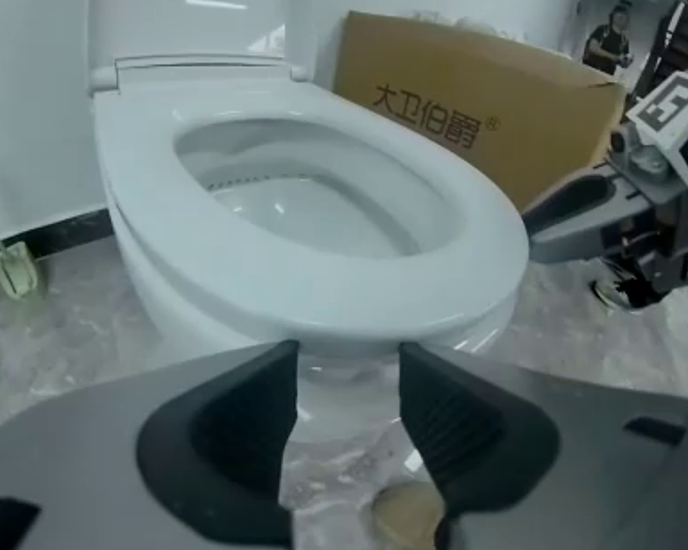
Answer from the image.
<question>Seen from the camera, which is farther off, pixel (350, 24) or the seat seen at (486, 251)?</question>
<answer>pixel (350, 24)</answer>
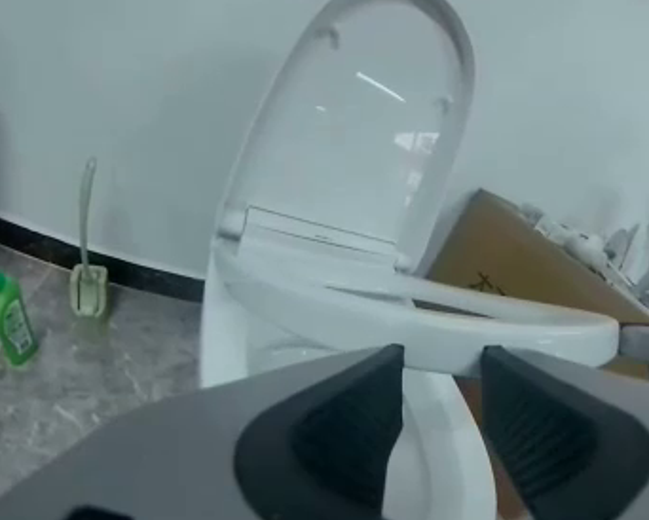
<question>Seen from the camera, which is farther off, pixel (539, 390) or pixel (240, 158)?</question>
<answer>pixel (240, 158)</answer>
